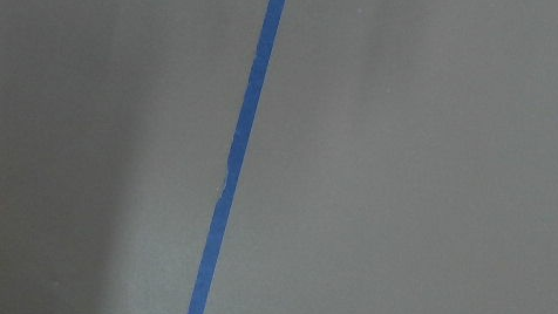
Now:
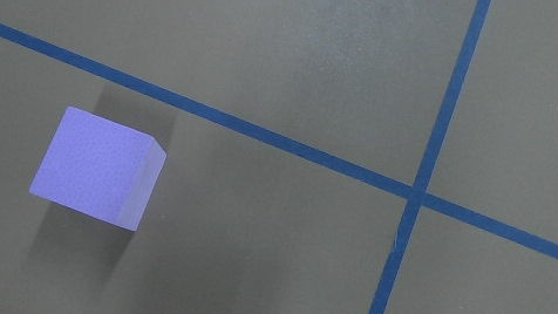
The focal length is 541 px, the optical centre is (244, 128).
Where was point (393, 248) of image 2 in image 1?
out of view
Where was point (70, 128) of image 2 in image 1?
out of view
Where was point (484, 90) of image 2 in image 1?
out of view
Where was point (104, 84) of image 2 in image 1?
out of view
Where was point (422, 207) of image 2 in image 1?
out of view
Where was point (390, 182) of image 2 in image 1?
out of view
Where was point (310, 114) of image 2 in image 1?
out of view
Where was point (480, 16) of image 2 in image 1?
out of view
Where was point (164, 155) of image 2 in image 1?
out of view
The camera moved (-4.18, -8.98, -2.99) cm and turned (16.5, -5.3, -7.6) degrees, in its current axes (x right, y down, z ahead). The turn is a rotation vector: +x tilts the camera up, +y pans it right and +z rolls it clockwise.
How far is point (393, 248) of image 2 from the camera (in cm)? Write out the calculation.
In image 1: out of view, so can't triangulate
Depth ≈ 39.3 cm
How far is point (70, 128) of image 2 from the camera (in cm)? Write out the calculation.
In image 1: out of view, so can't triangulate
Depth ≈ 35.5 cm
